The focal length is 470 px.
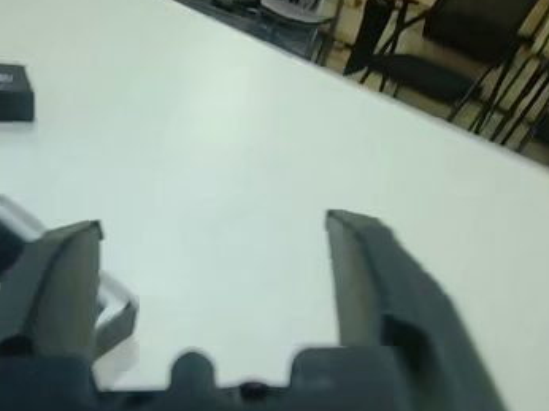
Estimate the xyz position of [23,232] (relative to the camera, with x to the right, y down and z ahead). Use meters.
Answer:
(-0.124, 0.013, 0.218)

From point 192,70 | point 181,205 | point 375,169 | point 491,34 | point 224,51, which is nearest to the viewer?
point 181,205

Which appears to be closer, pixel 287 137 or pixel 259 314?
pixel 259 314

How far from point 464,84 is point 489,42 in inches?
10.20

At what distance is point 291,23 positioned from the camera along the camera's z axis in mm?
2406

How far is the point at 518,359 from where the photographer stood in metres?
0.291

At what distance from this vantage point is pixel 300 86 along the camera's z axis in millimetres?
598

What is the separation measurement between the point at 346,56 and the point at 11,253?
2705 mm

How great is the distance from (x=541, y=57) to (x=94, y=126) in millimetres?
2579

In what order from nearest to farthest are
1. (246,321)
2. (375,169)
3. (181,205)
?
(246,321)
(181,205)
(375,169)

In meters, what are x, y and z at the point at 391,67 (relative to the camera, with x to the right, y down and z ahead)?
(0.513, -0.614, 2.275)

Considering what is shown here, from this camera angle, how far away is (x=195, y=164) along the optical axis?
0.370 metres

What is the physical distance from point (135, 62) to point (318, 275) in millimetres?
346

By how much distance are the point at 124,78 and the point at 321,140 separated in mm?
206

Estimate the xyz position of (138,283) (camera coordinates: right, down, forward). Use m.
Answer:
(-0.073, 0.042, 0.245)

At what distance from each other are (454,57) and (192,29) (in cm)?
216.2

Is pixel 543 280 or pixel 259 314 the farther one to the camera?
pixel 543 280

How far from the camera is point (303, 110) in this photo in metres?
0.536

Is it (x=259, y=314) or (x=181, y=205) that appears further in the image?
(x=181, y=205)

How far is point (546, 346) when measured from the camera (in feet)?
1.013

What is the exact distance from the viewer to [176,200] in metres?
0.322

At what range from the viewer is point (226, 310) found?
0.817 feet

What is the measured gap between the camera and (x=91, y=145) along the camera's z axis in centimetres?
34.8
